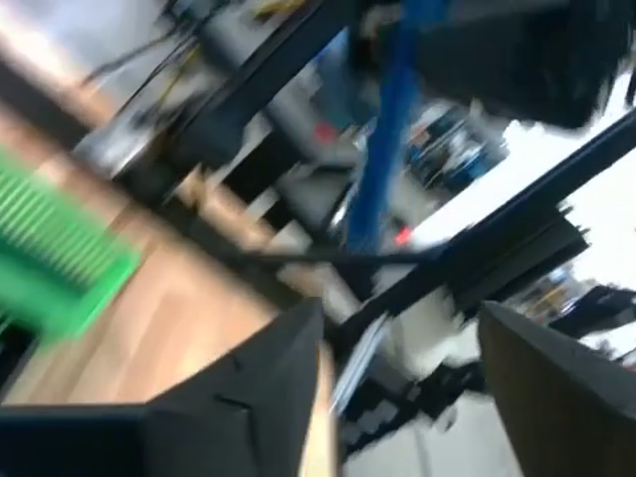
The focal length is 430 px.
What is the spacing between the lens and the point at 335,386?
0.63m

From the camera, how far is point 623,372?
0.06m

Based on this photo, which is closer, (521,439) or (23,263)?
(521,439)

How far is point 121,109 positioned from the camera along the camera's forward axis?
598 millimetres

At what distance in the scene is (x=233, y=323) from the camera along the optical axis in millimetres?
558

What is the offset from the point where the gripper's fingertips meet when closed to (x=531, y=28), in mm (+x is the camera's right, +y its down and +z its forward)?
(46, -87, 22)

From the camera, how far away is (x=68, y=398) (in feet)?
1.17

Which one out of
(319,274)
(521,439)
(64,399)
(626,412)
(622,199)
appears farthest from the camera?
(622,199)

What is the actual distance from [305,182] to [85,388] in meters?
0.61

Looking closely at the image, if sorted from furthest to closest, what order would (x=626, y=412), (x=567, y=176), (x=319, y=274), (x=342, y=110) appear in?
(x=342, y=110), (x=319, y=274), (x=567, y=176), (x=626, y=412)

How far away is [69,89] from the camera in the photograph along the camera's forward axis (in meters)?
0.57

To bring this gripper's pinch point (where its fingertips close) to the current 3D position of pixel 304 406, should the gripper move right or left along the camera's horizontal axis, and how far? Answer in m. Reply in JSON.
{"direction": "left", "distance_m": 0.024}

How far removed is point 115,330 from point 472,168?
3766 mm

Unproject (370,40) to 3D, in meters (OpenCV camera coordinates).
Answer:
(0.027, -0.099, 0.213)

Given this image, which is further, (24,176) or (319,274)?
(319,274)

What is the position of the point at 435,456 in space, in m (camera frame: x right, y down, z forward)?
(0.670, 1.244, 2.367)

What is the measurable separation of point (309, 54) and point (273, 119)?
335 mm

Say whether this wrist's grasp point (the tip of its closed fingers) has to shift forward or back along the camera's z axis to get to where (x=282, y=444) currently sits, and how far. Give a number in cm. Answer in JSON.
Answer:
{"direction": "back", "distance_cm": 3.4}

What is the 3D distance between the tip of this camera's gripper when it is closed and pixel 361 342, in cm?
56.1

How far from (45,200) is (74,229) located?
0.03 m

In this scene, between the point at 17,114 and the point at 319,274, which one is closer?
the point at 17,114

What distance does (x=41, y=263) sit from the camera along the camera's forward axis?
16.26 inches

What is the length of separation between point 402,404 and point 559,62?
719mm

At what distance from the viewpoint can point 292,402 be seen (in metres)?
0.08

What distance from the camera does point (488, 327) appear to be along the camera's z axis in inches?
3.72

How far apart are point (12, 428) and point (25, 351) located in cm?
31.6

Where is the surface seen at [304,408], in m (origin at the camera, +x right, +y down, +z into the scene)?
(-0.003, 0.035, 0.087)
